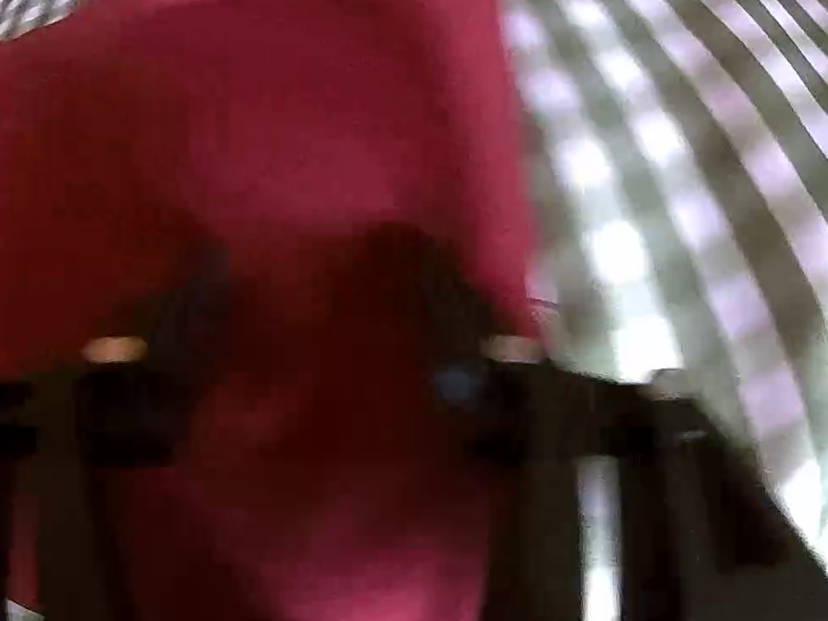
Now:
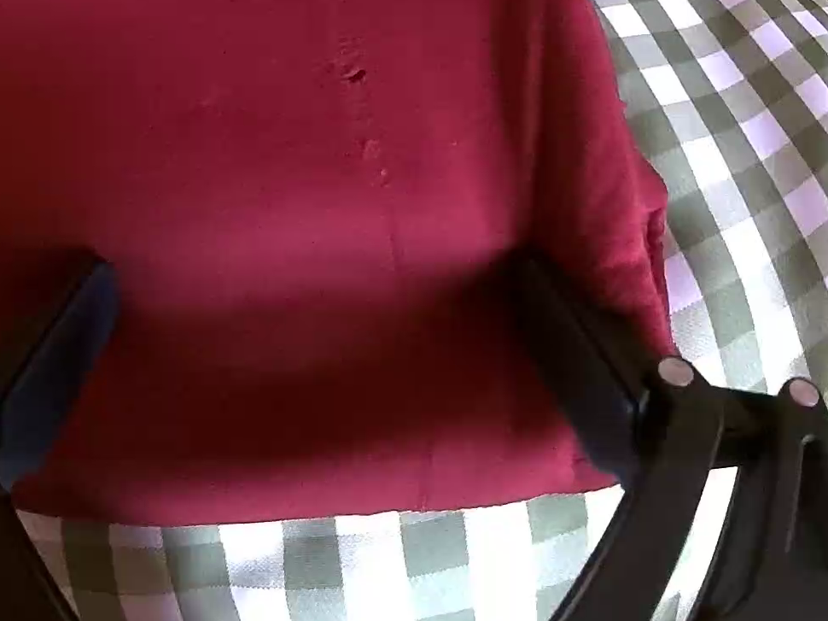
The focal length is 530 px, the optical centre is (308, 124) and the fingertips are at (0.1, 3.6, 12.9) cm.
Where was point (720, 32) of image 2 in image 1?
[706, 163]
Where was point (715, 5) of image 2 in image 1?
[704, 120]
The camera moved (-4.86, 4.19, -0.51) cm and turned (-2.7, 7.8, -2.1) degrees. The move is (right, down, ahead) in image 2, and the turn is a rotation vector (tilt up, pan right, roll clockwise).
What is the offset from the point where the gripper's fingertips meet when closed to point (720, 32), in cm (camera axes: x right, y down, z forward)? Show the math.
Same point in image 1: (706, 163)
Lens distortion: too large to triangulate
Estimated depth ≈ 14.4 cm
Right of the camera ≈ 14.7 cm
Down from the camera ≈ -3.3 cm
From the fingertips = (right, down, depth) - fingertips = (14.7, -3.3, 14.4) - (0.1, 3.6, 12.9) = (14.6, -6.9, 1.5) cm
Between the fingers? no
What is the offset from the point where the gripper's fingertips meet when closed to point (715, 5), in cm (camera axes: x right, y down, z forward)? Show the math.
Same point in image 1: (704, 120)
Lens distortion: too large to triangulate
Estimated depth ≈ 15.2 cm
Right of the camera ≈ 15.4 cm
Down from the camera ≈ -4.5 cm
From the fingertips = (right, down, depth) - fingertips = (15.4, -4.5, 15.2) - (0.1, 3.6, 12.9) = (15.3, -8.1, 2.3) cm
Between the fingers? no
